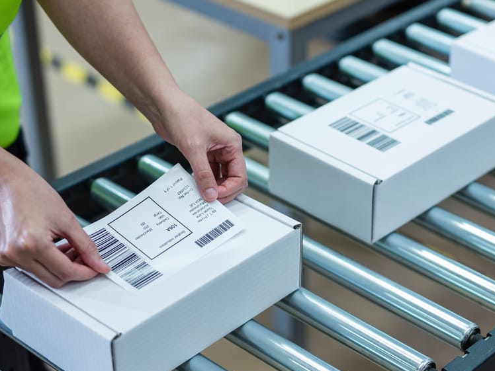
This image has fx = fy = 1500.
### Find the depth of the point at 423,135. [feet]
5.5 ft

### i need the depth for the metal roller near 363,277
[feet]
5.1 ft

### Has the second white box near 388,151 got more than 2.5 ft of space between it and the camera?
Yes

### Please report the distance between the lens and the point at 162,344. [feet]
4.7 ft

### Can you tell how far the point at 257,342 is from the camera? [feet]
4.9 ft

### I want to know how far the second white box near 388,151 is from the metal roller near 363,277. [feet]
0.5 ft

### depth of the point at 63,319
[feet]
4.6 ft

### Now find how far the point at 162,344 is from the point at 63,319. [feet]
0.3 ft

